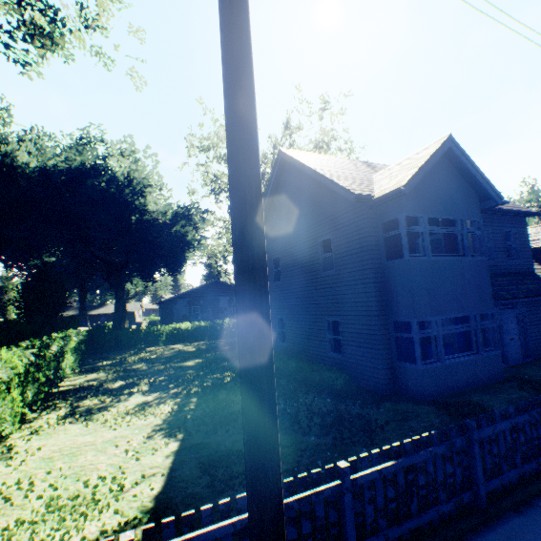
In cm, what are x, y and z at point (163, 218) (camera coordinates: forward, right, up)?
(3687, -1302, 627)

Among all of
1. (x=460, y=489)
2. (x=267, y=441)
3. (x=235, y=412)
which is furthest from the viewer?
(x=235, y=412)

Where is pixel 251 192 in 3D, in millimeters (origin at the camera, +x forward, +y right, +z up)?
(1591, -100, 409)

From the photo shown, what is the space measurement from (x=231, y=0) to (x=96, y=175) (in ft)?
133

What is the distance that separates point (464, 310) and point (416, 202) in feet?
13.7

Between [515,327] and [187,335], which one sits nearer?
[515,327]

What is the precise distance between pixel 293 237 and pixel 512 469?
12.2 meters

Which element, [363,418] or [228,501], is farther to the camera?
[363,418]

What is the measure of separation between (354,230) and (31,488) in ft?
37.5

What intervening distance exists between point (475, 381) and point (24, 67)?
16952mm

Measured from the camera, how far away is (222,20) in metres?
1.75

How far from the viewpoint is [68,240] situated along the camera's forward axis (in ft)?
128

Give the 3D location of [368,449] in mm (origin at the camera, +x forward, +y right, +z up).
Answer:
(6858, 2183, -3991)

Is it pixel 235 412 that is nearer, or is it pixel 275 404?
pixel 275 404

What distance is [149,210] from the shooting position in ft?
127

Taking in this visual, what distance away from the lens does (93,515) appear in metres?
5.15

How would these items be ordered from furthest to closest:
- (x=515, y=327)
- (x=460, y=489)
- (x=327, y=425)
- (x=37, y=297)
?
(x=37, y=297) → (x=515, y=327) → (x=327, y=425) → (x=460, y=489)

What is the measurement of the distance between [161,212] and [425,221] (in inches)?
1316

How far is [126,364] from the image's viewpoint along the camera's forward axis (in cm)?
1951

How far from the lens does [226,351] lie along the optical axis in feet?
72.9

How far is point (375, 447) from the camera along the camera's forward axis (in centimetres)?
697

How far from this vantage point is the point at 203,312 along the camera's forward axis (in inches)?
1459

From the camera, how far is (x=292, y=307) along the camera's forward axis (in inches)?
640
